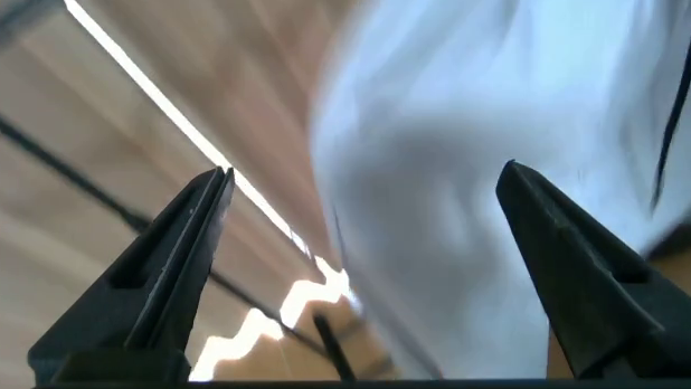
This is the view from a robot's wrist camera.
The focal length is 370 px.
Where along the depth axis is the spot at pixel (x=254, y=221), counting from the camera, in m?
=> Estimated at 0.973 m.
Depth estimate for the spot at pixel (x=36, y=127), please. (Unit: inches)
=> 25.0 in, roughly.
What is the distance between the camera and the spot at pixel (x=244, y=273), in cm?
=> 107.4 cm from the camera.
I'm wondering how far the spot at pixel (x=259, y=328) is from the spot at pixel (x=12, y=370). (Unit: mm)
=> That's roughly 668 mm.
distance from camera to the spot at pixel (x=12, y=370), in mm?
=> 921 mm.
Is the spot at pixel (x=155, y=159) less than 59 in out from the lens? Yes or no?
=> yes
